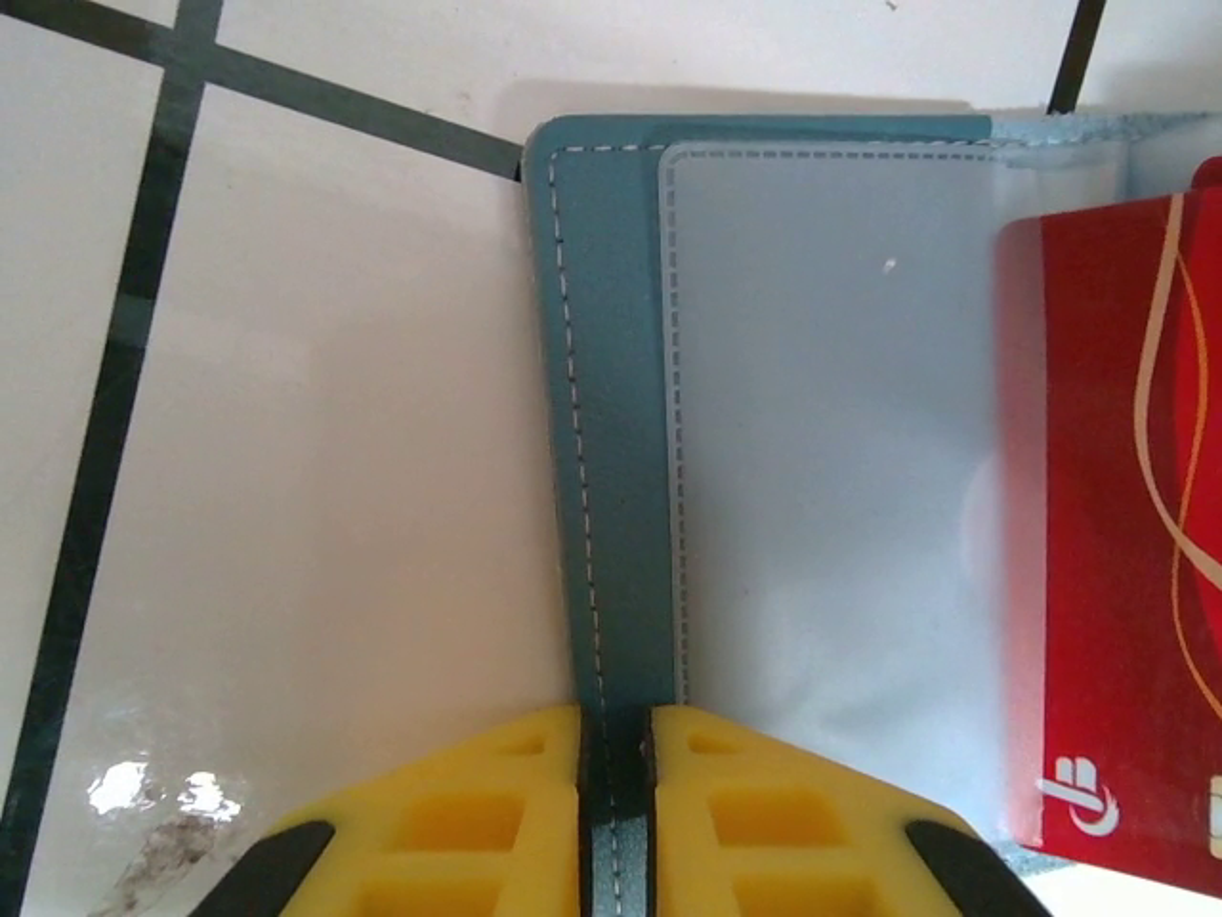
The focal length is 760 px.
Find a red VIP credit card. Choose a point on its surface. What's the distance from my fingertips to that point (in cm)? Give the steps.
Where the fingertips would meet: pixel (618, 738), depth ≈ 9.4 cm
Red VIP credit card: pixel (1110, 400), depth ≈ 9.2 cm
Ahead = object depth - fingertip depth = 9.2 - 9.4 = -0.2 cm
Right of the fingertips ≈ 6.1 cm
Down from the fingertips ≈ -4.2 cm
Total distance = sqrt(ahead^2 + right^2 + down^2) = sqrt((-0.2)^2 + 6.1^2 + (-4.2)^2) = 7.4 cm
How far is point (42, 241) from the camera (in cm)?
7.6
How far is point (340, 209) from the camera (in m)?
0.08
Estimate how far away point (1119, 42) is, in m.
0.10
